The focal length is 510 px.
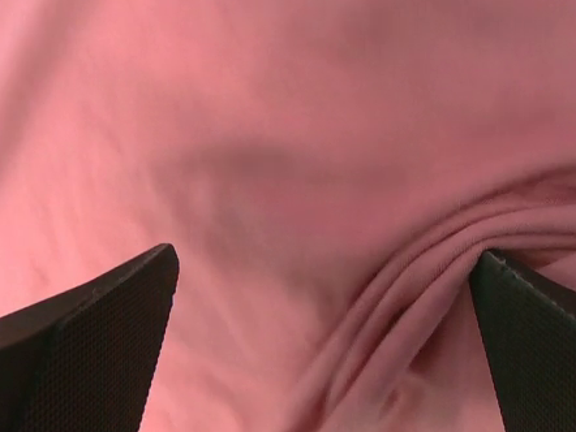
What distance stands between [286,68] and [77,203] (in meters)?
0.096

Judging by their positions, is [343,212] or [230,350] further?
[230,350]

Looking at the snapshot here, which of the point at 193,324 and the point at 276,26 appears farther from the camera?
the point at 193,324

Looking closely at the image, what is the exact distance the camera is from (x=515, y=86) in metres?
0.130

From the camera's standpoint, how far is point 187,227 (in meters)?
0.180

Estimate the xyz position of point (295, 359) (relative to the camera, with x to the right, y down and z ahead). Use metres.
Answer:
(0.003, 0.046, 0.168)

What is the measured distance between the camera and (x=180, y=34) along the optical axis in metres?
0.161

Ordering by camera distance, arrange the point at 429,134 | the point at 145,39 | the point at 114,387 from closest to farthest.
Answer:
the point at 114,387 < the point at 429,134 < the point at 145,39

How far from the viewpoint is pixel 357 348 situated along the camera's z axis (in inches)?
5.99

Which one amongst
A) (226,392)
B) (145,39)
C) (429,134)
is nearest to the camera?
(429,134)

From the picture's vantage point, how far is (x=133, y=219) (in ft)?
0.616

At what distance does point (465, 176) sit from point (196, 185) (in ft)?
0.288

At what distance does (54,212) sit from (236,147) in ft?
0.271

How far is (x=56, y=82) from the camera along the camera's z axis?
18.3 cm

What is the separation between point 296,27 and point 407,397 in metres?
0.115

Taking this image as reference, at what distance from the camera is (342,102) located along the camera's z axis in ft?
0.489

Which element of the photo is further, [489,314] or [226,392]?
[226,392]

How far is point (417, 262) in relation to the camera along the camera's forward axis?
141mm

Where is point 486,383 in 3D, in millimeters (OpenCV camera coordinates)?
(57, 48, 146)

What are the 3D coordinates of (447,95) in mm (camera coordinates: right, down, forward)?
(44, -33, 137)

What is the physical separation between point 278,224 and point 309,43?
56mm

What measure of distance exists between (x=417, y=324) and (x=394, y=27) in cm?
8.3

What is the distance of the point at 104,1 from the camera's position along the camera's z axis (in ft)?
0.550
